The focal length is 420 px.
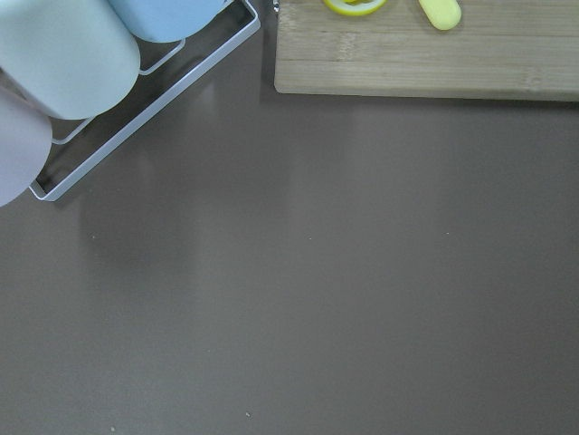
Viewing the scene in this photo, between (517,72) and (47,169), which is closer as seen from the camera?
(517,72)

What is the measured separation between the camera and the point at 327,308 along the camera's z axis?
1.066ft

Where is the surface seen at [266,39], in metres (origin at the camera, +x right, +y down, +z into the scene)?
(-0.019, -0.145, 0.338)

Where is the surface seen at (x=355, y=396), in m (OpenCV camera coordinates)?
(0.050, 0.134, 0.321)

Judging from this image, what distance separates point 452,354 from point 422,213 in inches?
4.25

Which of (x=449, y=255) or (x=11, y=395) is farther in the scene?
(x=11, y=395)

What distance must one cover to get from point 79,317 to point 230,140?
0.626ft

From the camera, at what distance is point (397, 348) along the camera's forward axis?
1.046 ft

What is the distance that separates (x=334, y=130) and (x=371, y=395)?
0.672 feet

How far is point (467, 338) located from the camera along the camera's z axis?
12.37 inches

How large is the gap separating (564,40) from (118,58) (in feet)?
1.01

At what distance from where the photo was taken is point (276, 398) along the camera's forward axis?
1.072 feet

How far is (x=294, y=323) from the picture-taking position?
327 mm

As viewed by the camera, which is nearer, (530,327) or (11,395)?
(530,327)

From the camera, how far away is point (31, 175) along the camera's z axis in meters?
0.25

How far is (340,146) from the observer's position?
32.8 centimetres

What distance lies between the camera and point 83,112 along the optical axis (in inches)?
9.85

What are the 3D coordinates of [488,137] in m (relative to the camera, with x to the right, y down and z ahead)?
(0.150, -0.062, 0.318)

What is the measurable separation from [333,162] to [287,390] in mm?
180

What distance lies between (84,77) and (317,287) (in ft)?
0.69

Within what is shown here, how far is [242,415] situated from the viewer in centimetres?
32.9
